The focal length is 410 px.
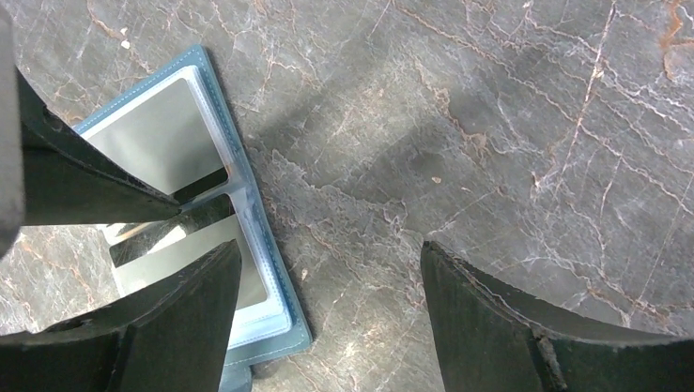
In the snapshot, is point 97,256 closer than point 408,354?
No

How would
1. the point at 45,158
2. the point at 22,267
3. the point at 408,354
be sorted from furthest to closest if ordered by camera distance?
the point at 22,267 → the point at 408,354 → the point at 45,158

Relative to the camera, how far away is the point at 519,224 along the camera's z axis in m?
0.160

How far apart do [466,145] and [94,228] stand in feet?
0.703

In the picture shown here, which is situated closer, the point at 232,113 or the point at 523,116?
the point at 523,116

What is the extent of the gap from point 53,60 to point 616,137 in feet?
0.979

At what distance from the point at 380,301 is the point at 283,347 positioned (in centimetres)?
5.3

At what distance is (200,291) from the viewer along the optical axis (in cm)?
10.2

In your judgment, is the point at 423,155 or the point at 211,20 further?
the point at 211,20

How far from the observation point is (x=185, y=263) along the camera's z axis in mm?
203

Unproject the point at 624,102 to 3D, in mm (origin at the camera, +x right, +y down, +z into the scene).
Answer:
(99, -33, 147)

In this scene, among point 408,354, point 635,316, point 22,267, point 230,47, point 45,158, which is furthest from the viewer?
point 22,267

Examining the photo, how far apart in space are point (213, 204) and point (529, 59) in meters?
0.152

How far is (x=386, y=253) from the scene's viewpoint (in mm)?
177

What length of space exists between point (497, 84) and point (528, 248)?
65 mm

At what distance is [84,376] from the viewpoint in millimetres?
55

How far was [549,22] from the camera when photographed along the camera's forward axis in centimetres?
15.4

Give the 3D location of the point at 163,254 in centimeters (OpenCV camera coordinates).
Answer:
(-9.5, 3.1, 20.7)

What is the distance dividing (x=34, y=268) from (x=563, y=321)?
0.304m

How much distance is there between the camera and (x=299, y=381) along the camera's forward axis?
0.194m

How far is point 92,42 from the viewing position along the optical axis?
0.231 meters

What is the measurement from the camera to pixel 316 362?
19.1 cm

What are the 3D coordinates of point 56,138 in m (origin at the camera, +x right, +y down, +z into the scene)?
(-0.096, -0.019, 0.130)
